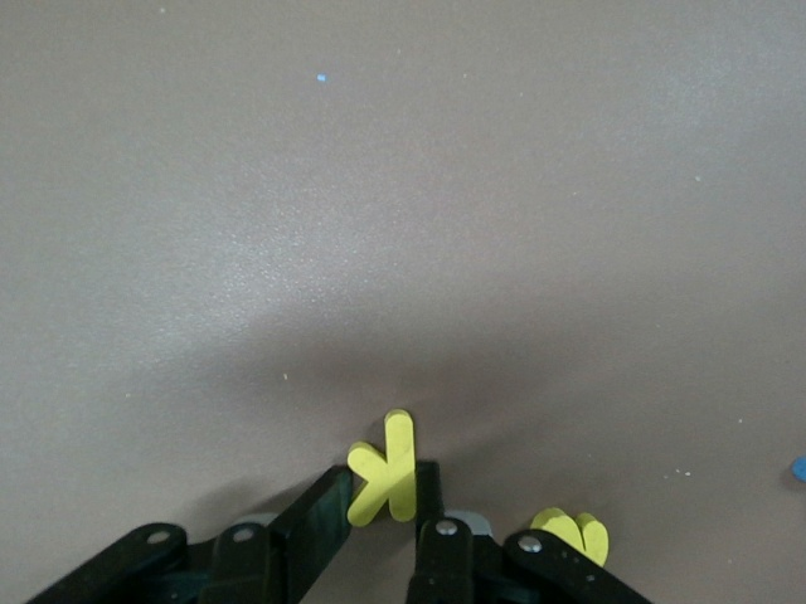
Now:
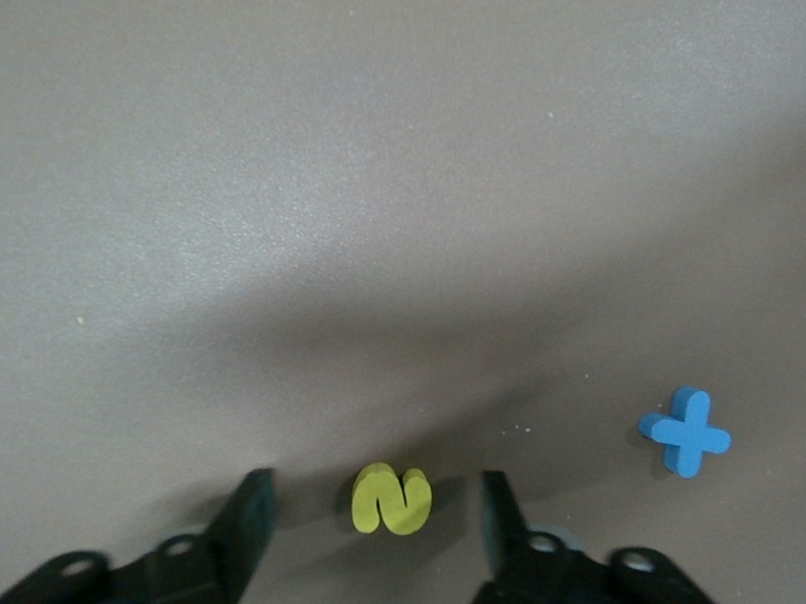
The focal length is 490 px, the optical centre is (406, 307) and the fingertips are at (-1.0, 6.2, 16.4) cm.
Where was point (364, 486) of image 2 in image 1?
[548, 528]
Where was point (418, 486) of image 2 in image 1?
[596, 530]
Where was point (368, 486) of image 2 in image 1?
[551, 528]
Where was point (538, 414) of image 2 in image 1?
[696, 458]
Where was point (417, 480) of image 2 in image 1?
[594, 524]
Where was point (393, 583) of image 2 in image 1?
out of view
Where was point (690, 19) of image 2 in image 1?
out of view
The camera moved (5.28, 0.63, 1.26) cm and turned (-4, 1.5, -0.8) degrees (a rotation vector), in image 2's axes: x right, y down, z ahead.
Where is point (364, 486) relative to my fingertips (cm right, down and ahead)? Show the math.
In image 1: (548, 528)
Lens distortion: small
Without the rotation = (548, 528) rotated by (4, -1.5, 0.8) degrees = (528, 488)
Parallax in x = 528 - 364 = 164 px
Pixels from centre = 528 - 406 = 122 px
Depth = (focal length * move right - pixels from centre * move ahead) / parallax = (490 * 5.28 - 122 * 1.26) / 164 = (2587.2 - 153.72) / 164 = 2433.48 / 164 = 14.8 cm
Right of the camera = (x - centre x) * depth / focal length = (364 - 406) * 14.8 / 490 = -1.3 cm
Down from the camera = (y - centre y) * depth / focal length = (486 - 307) * 14.8 / 490 = 5.4 cm
Offset = (right, down, depth) - fingertips = (-1.3, 5.4, 14.8) - (-1.0, 6.2, 16.4) = (-0.3, -0.8, -1.6) cm
If I closed now, would that point be between the fingertips? yes
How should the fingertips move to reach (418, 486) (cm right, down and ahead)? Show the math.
In image 1: (596, 530)
Lens distortion: small
Without the rotation = (596, 530) rotated by (4, -1.5, 0.8) degrees = (573, 490)
Parallax in x = 573 - 418 = 155 px
Pixels from centre = 573 - 406 = 167 px
Depth = (focal length * move right - pixels from centre * move ahead) / parallax = (490 * 5.28 - 167 * 1.26) / 155 = (2587.2 - 210.42) / 155 = 2376.78 / 155 = 15.3 cm
Right of the camera = (x - centre x) * depth / focal length = (418 - 406) * 15.3 / 490 = 0.4 cm
Down from the camera = (y - centre y) * depth / focal length = (486 - 307) * 15.3 / 490 = 5.6 cm
Offset = (right, down, depth) - fingertips = (0.4, 5.6, 15.3) - (-1.0, 6.2, 16.4) = (1.4, -0.6, -1.1) cm
If I closed now, would that point be between the fingertips? yes
